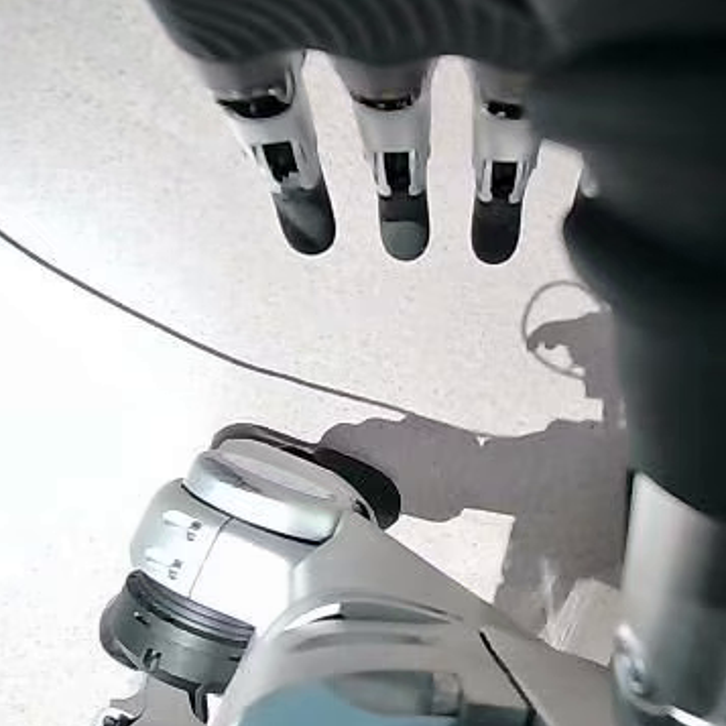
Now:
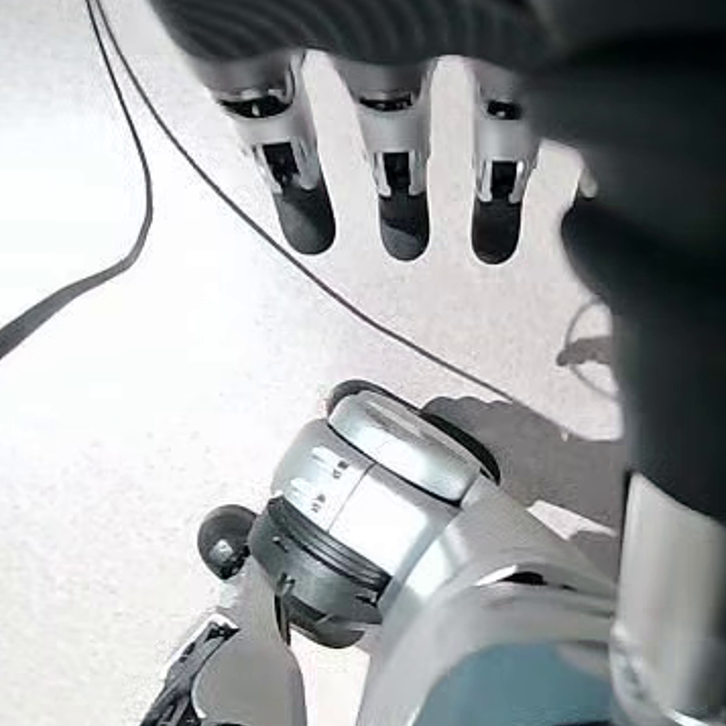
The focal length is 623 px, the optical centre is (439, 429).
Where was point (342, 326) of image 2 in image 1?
[208, 379]
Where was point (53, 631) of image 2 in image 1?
out of view
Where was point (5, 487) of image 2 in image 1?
out of view
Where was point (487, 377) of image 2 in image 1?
[370, 397]
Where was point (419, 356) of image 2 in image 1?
[302, 388]
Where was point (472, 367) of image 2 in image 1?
[353, 391]
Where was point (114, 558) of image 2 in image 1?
[17, 673]
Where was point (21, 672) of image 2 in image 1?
out of view
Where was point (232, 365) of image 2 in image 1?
[100, 444]
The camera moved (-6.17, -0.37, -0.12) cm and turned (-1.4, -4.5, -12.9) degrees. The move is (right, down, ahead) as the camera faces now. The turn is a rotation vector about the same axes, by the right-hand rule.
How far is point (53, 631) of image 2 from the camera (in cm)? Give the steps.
Match in image 1: out of view, so can't triangulate
Depth ≈ 62.4 cm
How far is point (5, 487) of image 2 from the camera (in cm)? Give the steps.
Match in image 1: out of view, so can't triangulate
Depth ≈ 60.4 cm
